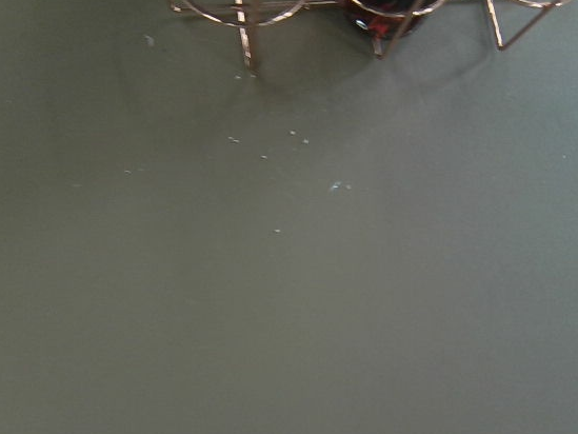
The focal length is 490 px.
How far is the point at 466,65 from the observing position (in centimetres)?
35.5

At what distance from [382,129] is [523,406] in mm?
210

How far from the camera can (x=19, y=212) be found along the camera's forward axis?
305mm

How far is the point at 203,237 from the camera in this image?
1.062 feet

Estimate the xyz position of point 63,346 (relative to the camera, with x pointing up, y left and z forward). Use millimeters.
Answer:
(-80, 139, 301)

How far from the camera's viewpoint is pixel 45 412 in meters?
0.294

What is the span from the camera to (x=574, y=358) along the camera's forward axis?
33.1cm

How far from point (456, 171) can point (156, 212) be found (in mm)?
206

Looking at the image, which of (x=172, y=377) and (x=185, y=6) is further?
(x=185, y=6)

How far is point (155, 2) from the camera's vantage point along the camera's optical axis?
0.333 meters

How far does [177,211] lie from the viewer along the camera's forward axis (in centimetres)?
32.4

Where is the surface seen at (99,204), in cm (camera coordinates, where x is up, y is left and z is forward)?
(0.8, 12.1, 31.6)

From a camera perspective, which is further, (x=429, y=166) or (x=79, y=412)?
(x=429, y=166)

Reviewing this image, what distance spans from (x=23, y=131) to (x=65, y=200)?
5.1cm

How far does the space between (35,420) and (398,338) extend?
9.12 inches

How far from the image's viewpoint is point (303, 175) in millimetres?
337

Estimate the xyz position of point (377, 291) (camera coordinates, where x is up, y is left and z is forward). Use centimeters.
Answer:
(-5.0, -5.9, 32.7)

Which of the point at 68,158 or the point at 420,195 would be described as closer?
the point at 68,158

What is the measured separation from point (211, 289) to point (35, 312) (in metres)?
0.107

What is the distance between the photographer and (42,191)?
30.8 centimetres

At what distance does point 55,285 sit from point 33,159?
80mm
